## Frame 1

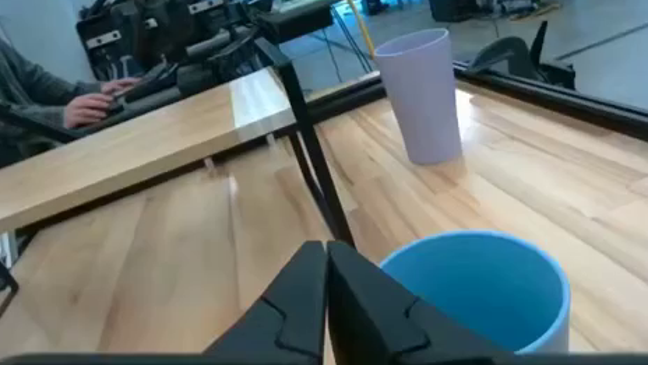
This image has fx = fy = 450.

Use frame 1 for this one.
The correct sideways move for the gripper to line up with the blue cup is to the right.
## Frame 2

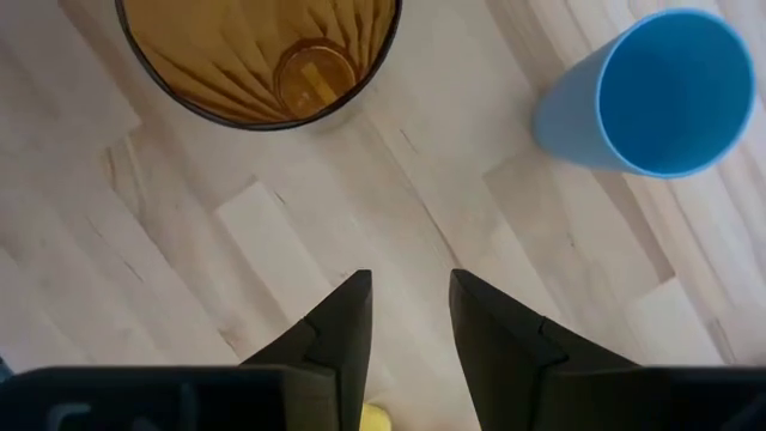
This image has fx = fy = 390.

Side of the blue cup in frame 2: right.
